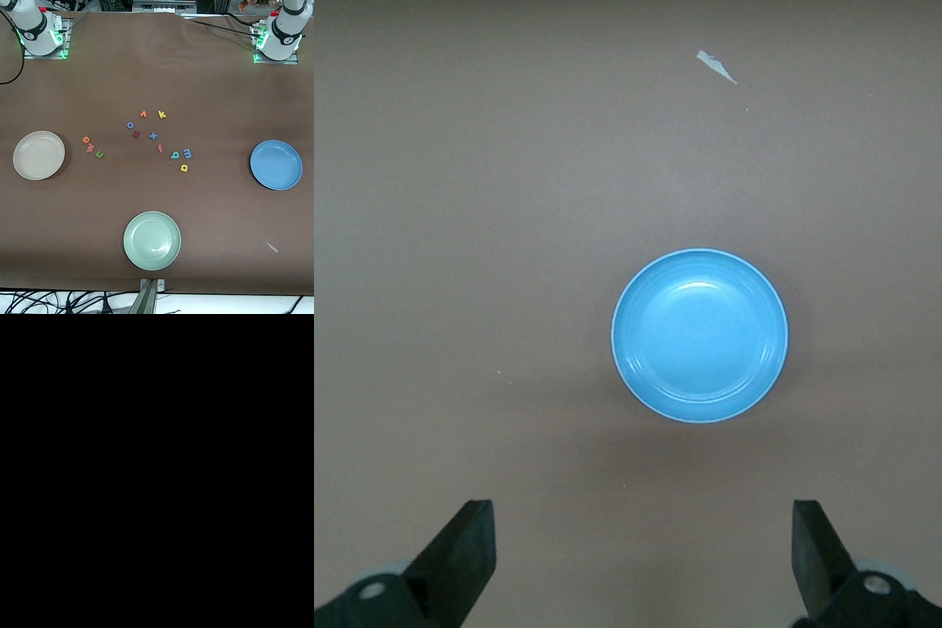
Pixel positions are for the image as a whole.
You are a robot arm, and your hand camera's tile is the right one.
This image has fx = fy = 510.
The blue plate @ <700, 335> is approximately 19.8 centimetres in width.
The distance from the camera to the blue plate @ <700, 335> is 58.2 centimetres.
